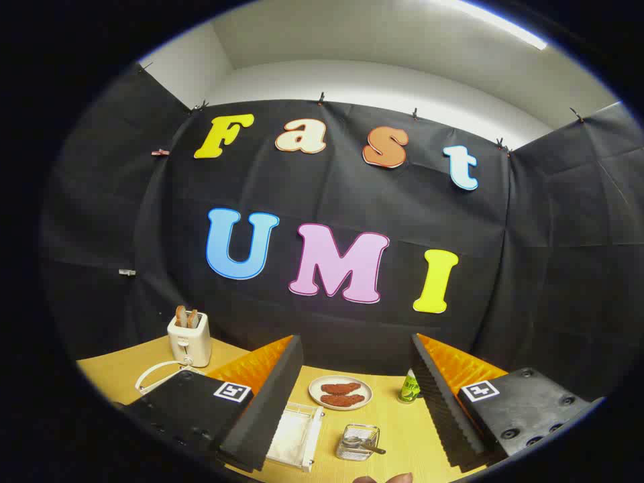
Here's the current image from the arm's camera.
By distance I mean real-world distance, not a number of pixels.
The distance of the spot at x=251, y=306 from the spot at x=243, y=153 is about 75.7 cm.
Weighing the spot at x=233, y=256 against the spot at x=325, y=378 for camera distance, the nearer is the spot at x=325, y=378.
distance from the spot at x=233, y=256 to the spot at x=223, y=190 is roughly 33.3 cm
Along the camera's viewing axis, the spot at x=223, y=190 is 88.4 cm out.
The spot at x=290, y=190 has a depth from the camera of 85.6 cm.
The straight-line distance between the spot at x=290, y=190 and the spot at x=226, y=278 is 48.9 cm.
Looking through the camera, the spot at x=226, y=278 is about 85.5 cm away.
